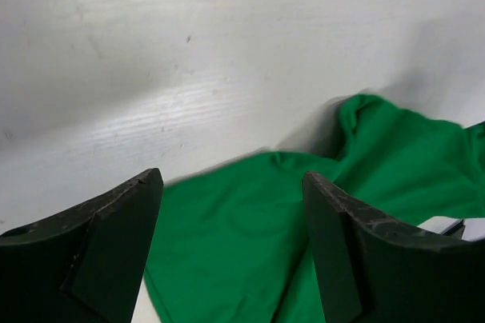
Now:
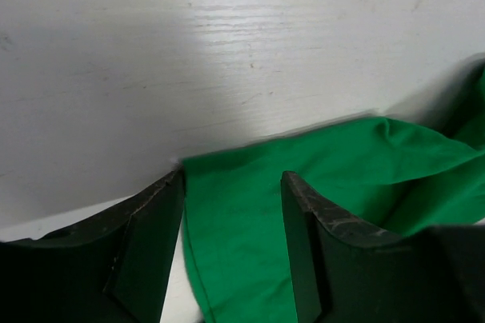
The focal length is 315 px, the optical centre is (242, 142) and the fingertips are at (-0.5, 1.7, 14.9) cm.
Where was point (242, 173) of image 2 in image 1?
[173, 205]
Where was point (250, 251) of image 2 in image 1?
[200, 273]
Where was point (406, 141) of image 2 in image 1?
[294, 165]
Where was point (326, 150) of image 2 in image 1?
[236, 181]
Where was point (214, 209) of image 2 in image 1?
[159, 236]
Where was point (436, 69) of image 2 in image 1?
[303, 113]
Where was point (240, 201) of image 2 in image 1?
[178, 228]
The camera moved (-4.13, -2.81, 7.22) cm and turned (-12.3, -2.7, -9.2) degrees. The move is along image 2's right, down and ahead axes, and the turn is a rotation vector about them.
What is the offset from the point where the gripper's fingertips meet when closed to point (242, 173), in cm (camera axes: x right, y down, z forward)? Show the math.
In image 1: (173, 205)
Lens distortion: small
Corrected for the turn = (173, 205) rotated by (12.3, 2.7, 9.2) degrees = (186, 126)
Disparity in x = 186 − 242 = -56 px
Pixels from centre = 186 − 242 = -56 px
Depth = (focal length × move right − pixels from centre × move ahead) ÷ disparity = (315 × (-4.13) − (-56) × 7.22) ÷ (-56) = (-1300.95 − (-404.32)) ÷ (-56) = -896.63 ÷ (-56) = 16.0 cm
Right of the camera = (x − centre x) × depth ÷ focal length = (242 − 242) × 16.0 ÷ 315 = 0.0 cm
Down from the camera = (y − centre y) × depth ÷ focal length = (173 − 142) × 16.0 ÷ 315 = 1.6 cm
From the fingertips = (right, down, depth) − fingertips = (0.0, 1.6, 16.0) − (-0.5, 1.7, 14.9) = (0.5, -0.1, 1.1) cm
Would closing now pinch that exact spot? maybe
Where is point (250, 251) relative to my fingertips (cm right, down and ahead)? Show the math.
In image 1: (200, 273)
Lens distortion: small
Corrected for the turn = (200, 273) rotated by (12.3, 2.7, 9.2) degrees = (203, 192)
Disparity in y = 192 − 251 = -59 px
Pixels from centre = 192 − 142 = 50 px
Depth = (focal length × move down − pixels from centre × move ahead) ÷ disparity = (315 × (-2.81) − 50 × 7.22) ÷ (-59) = (-885.15 − 361) ÷ (-59) = -1246.15 ÷ (-59) = 21.1 cm
Right of the camera = (x − centre x) × depth ÷ focal length = (250 − 242) × 21.1 ÷ 315 = 0.5 cm
Down from the camera = (y − centre y) × depth ÷ focal length = (251 − 142) × 21.1 ÷ 315 = 7.3 cm
From the fingertips = (right, down, depth) − fingertips = (0.5, 7.3, 21.1) − (-0.5, 1.7, 14.9) = (1.0, 5.6, 6.2) cm
Would closing now pinch that exact spot? no
